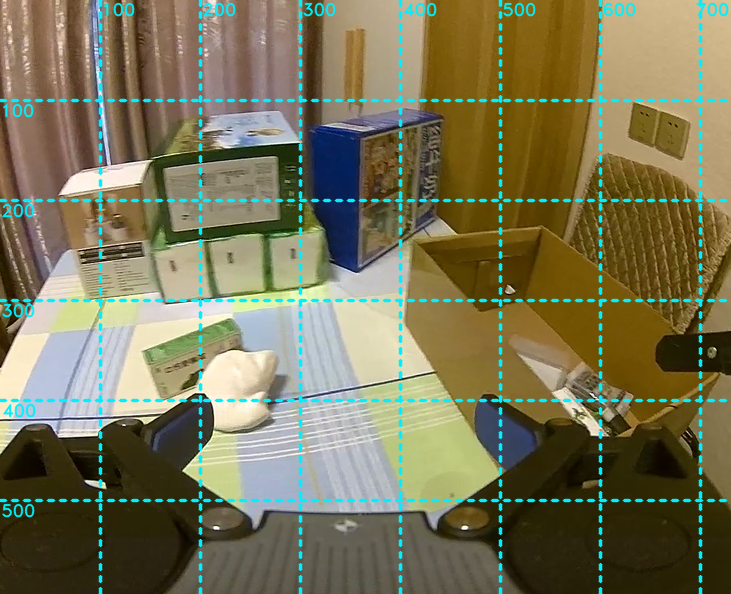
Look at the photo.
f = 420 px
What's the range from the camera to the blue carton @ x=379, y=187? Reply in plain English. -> I'd estimate 64.3 centimeters.
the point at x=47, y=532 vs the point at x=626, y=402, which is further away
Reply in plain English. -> The point at x=626, y=402, by depth.
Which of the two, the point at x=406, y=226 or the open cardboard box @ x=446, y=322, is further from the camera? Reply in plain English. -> I think the point at x=406, y=226.
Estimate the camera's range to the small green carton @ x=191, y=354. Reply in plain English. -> 43.0 centimeters, roughly.
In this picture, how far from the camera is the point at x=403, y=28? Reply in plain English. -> Roughly 76.7 centimeters from the viewpoint.
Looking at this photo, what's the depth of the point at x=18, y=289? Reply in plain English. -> Estimated at 129.3 centimeters.
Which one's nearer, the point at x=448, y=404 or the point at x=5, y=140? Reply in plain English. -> The point at x=448, y=404, by the look of it.
